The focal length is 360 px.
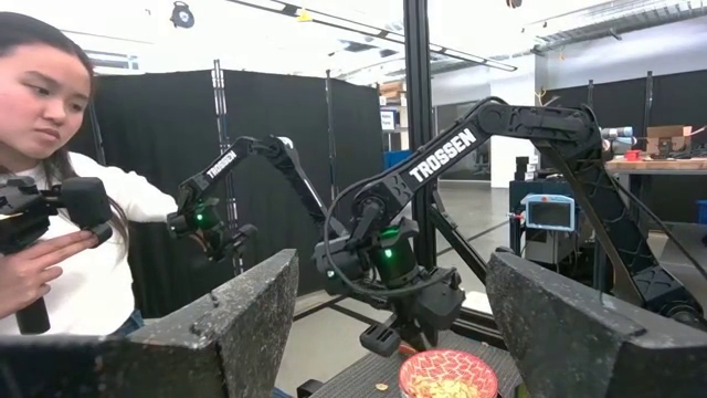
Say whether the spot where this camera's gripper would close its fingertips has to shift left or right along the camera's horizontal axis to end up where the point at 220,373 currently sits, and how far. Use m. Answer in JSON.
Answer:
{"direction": "left", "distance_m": 0.033}

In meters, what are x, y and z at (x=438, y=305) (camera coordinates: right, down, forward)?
(0.112, 0.140, 0.479)

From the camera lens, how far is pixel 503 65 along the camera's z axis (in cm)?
503.9

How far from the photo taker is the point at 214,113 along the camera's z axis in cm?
229.6

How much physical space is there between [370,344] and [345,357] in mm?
1874

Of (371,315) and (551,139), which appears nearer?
(551,139)

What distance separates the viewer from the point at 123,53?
3161 millimetres

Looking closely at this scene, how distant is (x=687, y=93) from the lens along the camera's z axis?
3.483m

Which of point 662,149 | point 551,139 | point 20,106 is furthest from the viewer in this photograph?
point 662,149

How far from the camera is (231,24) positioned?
11.197ft

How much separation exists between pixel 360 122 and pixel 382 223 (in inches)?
110.36

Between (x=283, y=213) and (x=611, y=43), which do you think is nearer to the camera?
(x=283, y=213)

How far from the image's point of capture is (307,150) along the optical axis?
9.027 feet

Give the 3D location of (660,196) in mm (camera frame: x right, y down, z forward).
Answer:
(2889, -53, 3332)

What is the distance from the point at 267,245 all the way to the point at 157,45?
2.175 meters

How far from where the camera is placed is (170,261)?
236.3cm

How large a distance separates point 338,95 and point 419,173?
2627 millimetres

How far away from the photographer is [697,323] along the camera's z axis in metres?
0.406

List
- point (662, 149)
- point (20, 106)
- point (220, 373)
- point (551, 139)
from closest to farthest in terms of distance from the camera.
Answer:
point (220, 373)
point (551, 139)
point (20, 106)
point (662, 149)

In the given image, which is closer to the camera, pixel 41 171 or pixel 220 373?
pixel 220 373

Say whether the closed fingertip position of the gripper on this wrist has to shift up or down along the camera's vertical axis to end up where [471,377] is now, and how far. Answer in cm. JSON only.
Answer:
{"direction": "down", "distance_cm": 20.5}

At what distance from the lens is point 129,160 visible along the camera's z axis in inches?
86.70

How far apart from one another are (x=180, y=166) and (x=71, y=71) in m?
1.873

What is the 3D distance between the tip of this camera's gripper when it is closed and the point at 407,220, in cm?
40.1

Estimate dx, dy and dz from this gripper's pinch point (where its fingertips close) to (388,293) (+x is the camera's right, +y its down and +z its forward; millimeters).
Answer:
(33, 101, 356)

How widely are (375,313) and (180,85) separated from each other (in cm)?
208.8

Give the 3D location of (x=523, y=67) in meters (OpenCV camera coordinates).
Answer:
(2.390, -1.898, 5.023)
